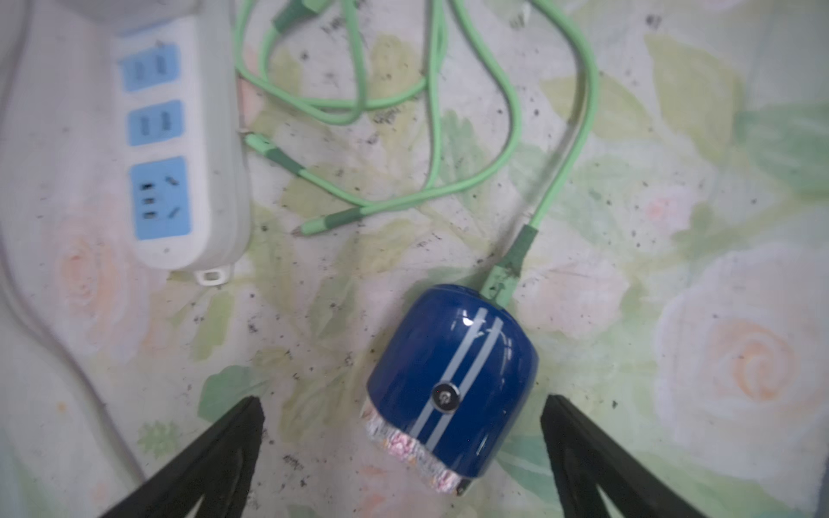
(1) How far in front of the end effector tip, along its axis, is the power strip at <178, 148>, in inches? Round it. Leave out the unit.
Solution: 3
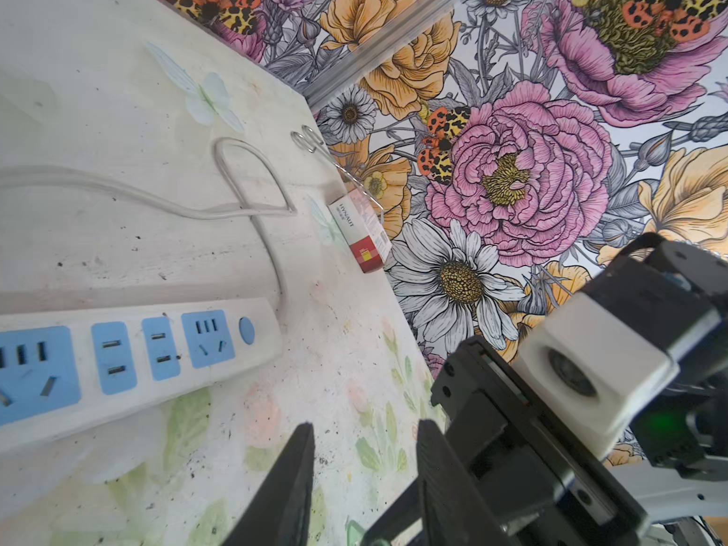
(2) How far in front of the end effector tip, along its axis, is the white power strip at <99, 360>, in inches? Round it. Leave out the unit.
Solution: 2
